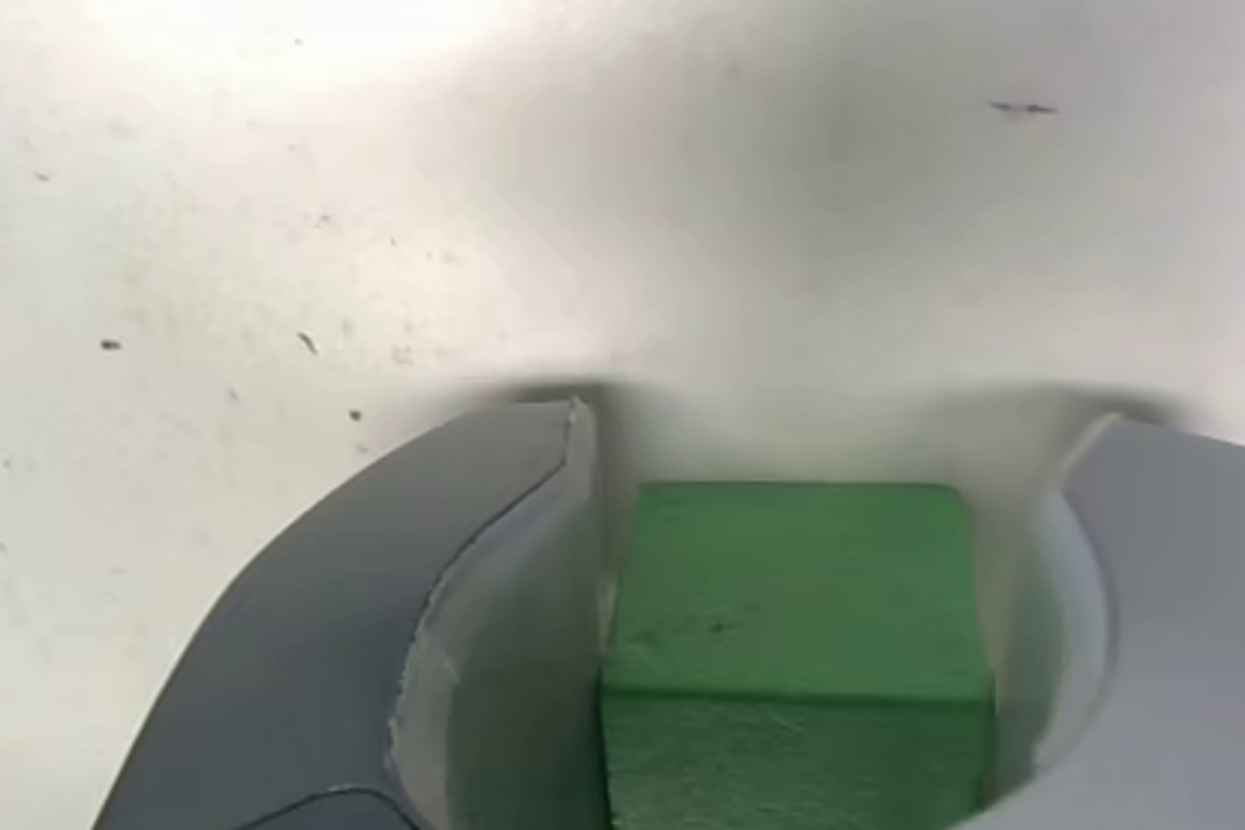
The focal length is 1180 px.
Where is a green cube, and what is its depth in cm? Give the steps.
Position in the image: (801, 702)
Endpoints: (602, 681), (990, 681)
Span in pixels = 990 − 602 = 388 px
True span ≈ 3.9 cm
Distance = focal length × true span ÷ span in pixels = 1180 × 3.9 ÷ 388 = 11.9 cm
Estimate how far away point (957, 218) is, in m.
0.13
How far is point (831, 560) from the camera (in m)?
0.14
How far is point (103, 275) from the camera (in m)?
0.15
